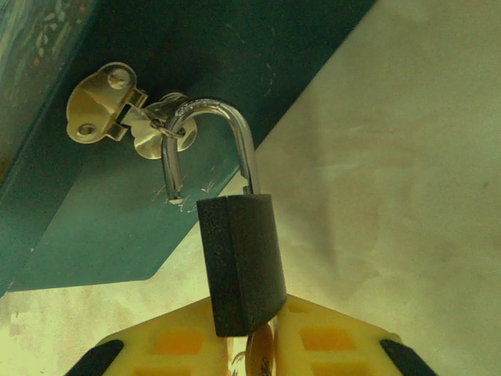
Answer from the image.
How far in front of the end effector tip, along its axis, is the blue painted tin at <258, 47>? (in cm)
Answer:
About 3.3 centimeters.
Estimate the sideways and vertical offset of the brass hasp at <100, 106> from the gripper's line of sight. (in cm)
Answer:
Go 3.6 centimeters left and 5.9 centimeters up.
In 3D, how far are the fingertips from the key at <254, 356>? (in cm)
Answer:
roughly 1.8 centimeters
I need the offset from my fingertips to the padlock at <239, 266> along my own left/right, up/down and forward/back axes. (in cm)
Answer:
0.3 centimeters left, 3.0 centimeters up and 1.8 centimeters back in the gripper frame.
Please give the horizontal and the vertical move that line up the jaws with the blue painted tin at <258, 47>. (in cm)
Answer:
0.2 centimeters right and 7.1 centimeters up, then it's aligned.
